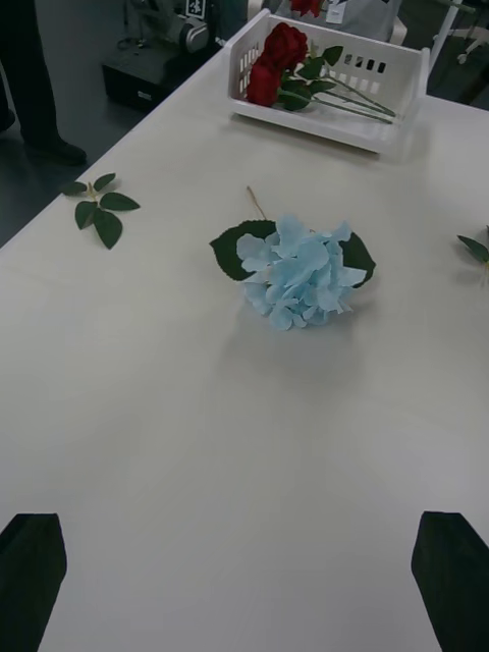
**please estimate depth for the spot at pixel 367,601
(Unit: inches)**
13.2 in

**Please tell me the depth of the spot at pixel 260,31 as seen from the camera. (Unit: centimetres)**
83.5 cm

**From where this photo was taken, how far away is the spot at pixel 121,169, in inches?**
25.8 in

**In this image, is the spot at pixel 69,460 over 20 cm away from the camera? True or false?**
true

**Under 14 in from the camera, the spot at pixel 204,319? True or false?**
false

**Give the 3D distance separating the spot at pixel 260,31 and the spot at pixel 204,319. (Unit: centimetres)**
71.0 cm

